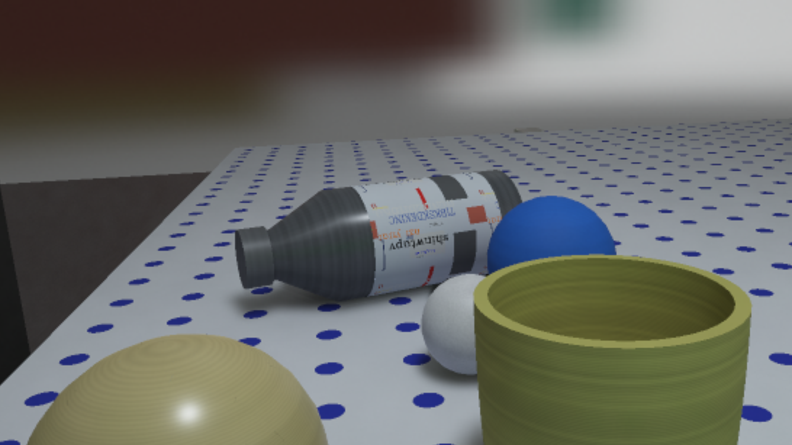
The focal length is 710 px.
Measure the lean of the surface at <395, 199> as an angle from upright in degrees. 56
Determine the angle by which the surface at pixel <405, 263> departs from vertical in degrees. 14
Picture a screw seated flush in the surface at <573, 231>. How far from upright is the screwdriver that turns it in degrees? 49
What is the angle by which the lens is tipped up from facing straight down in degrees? 76
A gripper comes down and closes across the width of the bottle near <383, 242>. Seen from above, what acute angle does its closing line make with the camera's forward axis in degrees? 22
